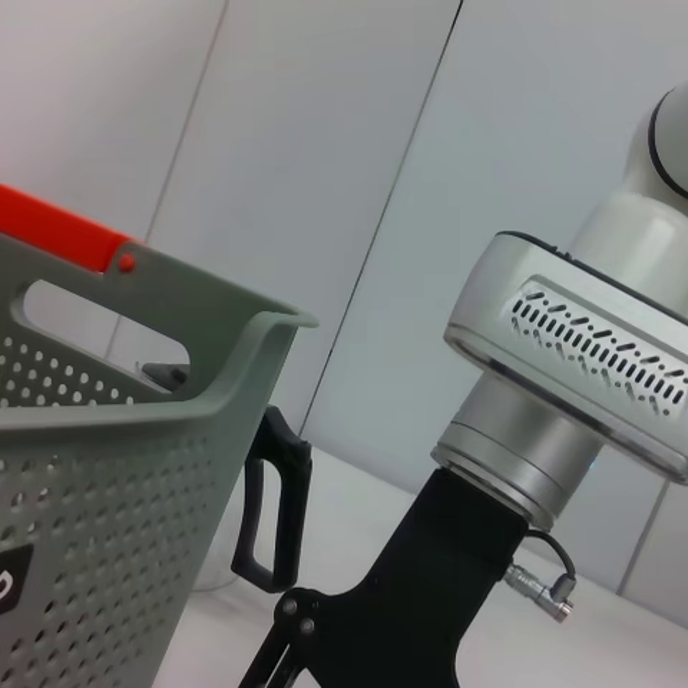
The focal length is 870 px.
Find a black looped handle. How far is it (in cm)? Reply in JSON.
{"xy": [275, 445], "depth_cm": 51.4}
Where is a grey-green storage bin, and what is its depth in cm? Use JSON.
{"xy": [72, 483], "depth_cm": 26.2}
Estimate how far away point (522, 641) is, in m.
0.658
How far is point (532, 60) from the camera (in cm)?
95.7
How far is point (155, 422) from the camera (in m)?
0.275
